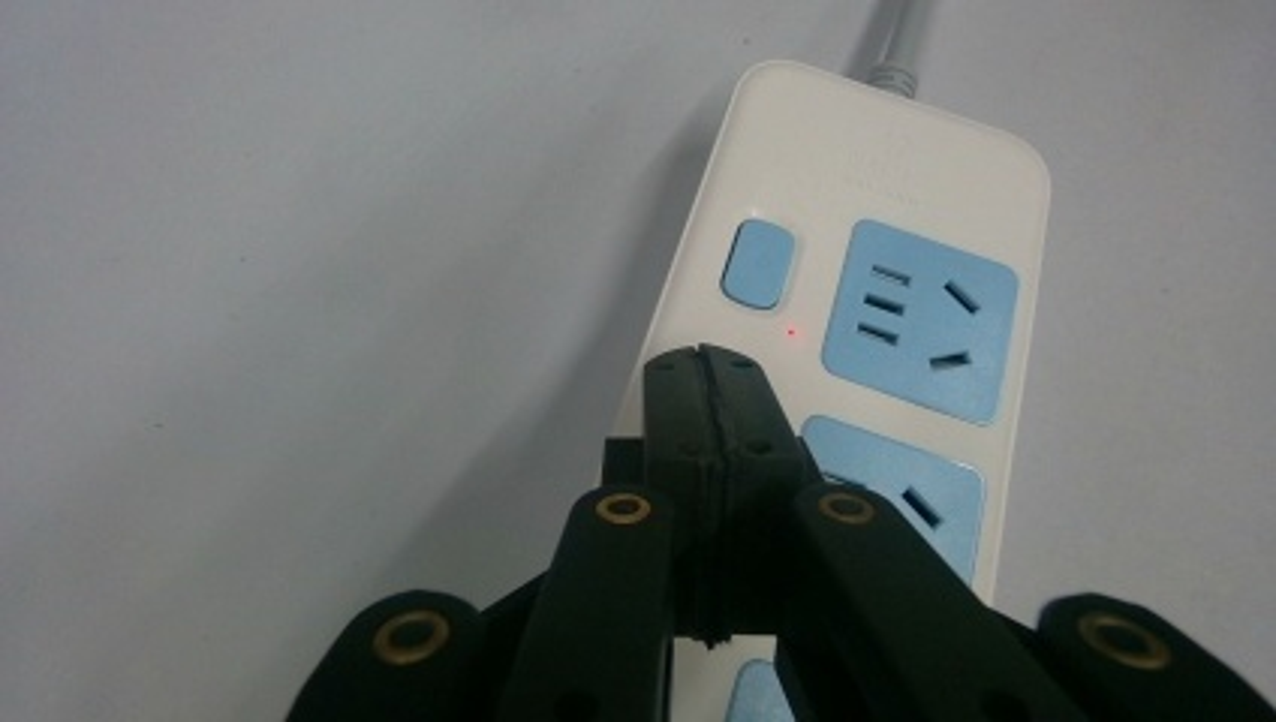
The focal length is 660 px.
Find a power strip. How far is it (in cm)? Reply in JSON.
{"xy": [856, 263], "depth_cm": 12.8}
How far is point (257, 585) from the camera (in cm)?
13.0
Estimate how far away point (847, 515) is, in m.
0.069
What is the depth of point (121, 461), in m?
0.134
